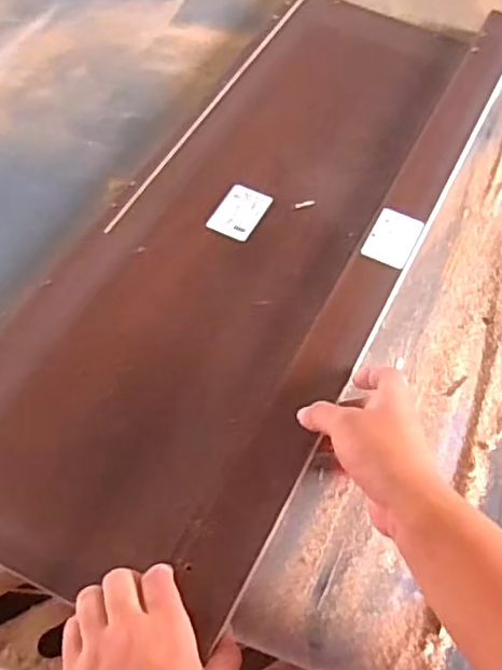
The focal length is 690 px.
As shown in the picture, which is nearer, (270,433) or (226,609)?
(226,609)

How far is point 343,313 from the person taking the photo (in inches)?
23.13

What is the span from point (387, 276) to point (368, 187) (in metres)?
0.117

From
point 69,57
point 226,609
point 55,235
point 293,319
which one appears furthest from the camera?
point 69,57

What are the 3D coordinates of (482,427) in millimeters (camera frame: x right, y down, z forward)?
(197, 79, 566)

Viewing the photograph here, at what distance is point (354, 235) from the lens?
0.641 meters

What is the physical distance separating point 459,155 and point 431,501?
0.426 metres

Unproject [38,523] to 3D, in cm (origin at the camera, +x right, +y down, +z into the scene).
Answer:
(-15.4, 13.9, 51.5)

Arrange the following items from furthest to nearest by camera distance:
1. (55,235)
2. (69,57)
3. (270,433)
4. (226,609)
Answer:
(69,57) → (55,235) → (270,433) → (226,609)

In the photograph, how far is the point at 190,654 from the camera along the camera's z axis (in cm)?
41.1

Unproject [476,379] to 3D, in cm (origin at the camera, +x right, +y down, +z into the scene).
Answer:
(20.1, 4.0, 59.2)

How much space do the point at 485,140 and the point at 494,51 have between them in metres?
0.115

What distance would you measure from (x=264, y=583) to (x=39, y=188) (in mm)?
453

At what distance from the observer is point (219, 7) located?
886 mm

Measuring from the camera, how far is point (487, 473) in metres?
0.543

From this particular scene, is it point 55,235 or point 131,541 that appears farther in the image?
point 55,235

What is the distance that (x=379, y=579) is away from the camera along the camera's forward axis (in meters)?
0.501

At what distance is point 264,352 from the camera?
1.905 feet

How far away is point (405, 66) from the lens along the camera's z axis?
0.777m

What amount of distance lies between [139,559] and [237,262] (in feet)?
0.915

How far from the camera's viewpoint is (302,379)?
55.9 cm

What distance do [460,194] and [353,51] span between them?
0.215 metres

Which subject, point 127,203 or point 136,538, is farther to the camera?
point 127,203
